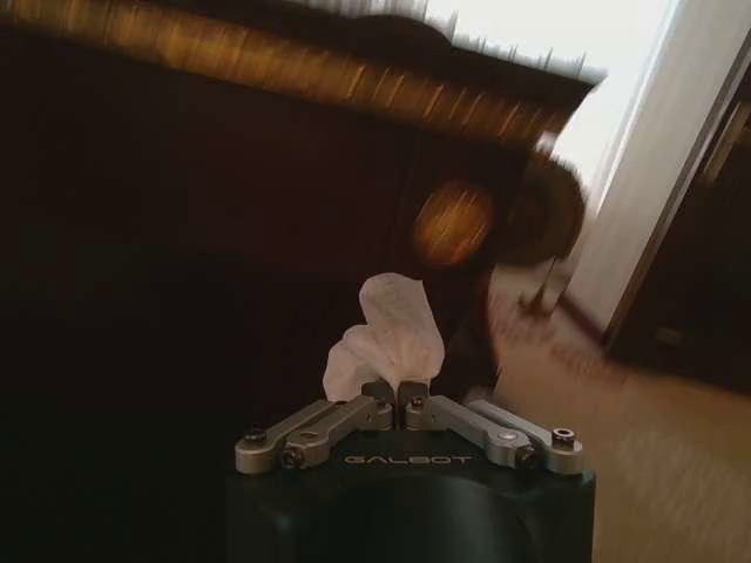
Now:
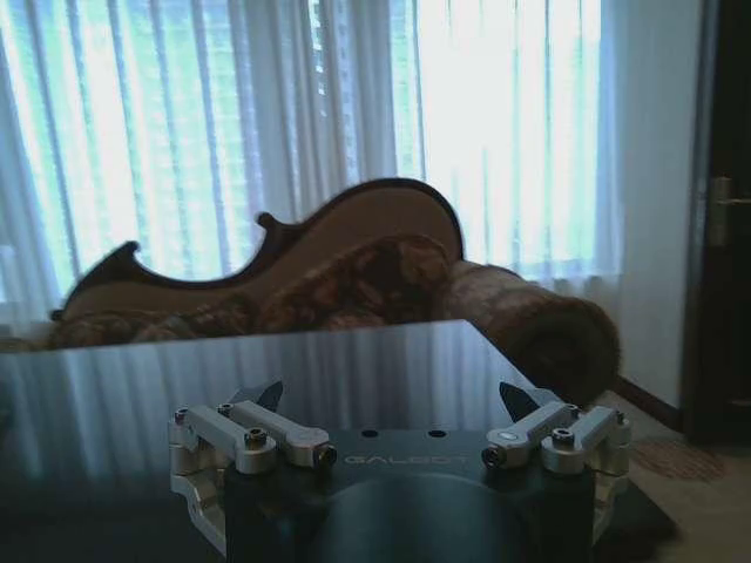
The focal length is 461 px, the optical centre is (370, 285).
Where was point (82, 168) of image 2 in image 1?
out of view
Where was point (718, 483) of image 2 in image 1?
[615, 389]
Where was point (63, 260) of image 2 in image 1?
out of view
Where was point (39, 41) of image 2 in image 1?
out of view
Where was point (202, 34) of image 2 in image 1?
out of view
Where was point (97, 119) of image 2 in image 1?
out of view
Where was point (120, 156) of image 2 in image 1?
out of view
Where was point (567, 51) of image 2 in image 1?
out of view
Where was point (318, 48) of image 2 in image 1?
out of view
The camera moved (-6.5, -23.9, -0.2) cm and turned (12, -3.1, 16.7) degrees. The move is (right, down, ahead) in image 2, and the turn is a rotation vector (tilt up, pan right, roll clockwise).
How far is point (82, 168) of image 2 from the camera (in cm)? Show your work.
Same point in image 1: out of view, so can't triangulate
Depth: about 232.8 cm
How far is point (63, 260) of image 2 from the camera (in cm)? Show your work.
Same point in image 1: out of view, so can't triangulate
Depth: about 239.4 cm
